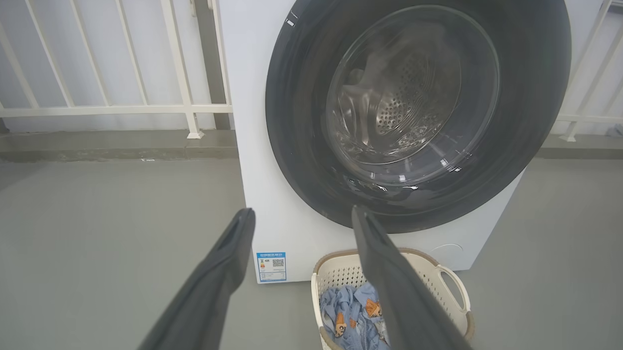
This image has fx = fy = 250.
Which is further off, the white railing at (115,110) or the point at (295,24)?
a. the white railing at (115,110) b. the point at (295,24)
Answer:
a. the white railing at (115,110)
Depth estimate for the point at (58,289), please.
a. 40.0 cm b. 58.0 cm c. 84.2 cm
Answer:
b. 58.0 cm
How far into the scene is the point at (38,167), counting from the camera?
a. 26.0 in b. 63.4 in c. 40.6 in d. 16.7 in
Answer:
c. 40.6 in
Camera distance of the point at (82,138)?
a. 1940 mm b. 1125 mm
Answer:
b. 1125 mm
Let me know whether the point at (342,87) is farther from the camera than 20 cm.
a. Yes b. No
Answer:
a. Yes
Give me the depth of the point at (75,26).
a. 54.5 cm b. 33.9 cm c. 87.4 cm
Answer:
c. 87.4 cm
